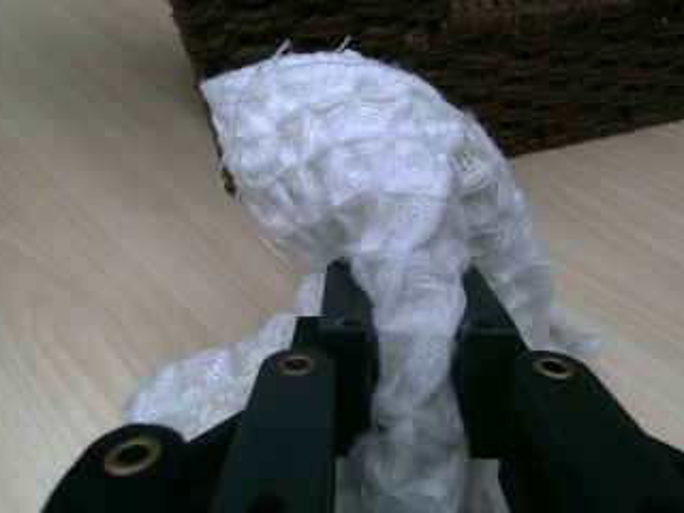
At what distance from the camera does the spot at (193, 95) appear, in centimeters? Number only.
26.0
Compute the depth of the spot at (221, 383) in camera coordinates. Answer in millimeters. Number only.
99
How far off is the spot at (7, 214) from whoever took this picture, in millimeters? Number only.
208
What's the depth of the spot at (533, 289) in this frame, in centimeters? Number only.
12.4
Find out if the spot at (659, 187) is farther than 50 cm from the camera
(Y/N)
N
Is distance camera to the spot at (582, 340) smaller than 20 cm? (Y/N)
Y
